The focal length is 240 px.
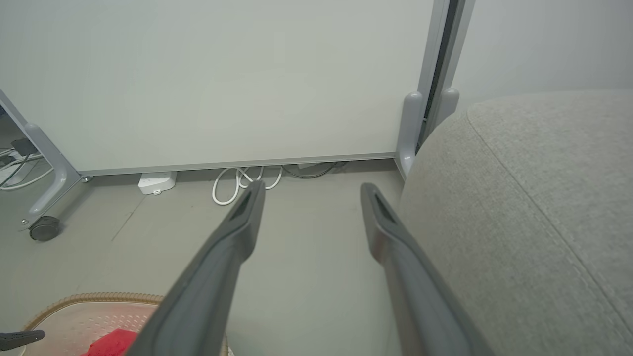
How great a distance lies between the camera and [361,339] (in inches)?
15.61

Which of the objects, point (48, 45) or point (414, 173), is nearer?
point (414, 173)

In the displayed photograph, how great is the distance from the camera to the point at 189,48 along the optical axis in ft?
1.540

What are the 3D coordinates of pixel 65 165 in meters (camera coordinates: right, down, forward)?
(-0.706, -0.032, 0.657)

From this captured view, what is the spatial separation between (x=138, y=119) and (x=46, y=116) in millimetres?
239

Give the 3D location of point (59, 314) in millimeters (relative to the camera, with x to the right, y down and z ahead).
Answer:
(-354, 191, 313)

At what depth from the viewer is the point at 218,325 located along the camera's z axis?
6.4 centimetres

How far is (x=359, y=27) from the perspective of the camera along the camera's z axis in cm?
44.7

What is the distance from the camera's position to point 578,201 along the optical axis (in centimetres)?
15.1

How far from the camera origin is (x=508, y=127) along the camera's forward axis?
226mm

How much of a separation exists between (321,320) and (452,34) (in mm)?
590

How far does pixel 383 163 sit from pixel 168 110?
1.934 feet

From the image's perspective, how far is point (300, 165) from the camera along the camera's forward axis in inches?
28.68

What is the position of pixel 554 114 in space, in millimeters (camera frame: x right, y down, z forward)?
(227, -59, 218)

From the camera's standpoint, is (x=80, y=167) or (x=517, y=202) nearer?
(x=517, y=202)

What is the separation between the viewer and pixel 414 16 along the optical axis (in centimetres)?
43.3

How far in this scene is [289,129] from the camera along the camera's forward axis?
592 mm

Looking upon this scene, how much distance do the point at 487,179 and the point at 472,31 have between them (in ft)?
1.339

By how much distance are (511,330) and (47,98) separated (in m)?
0.891

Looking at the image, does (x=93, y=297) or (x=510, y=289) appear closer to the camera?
(x=510, y=289)

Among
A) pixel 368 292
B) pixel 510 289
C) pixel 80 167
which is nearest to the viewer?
pixel 510 289

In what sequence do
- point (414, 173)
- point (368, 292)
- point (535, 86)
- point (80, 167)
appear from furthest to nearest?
point (80, 167) → point (535, 86) → point (368, 292) → point (414, 173)

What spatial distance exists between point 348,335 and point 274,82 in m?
0.503
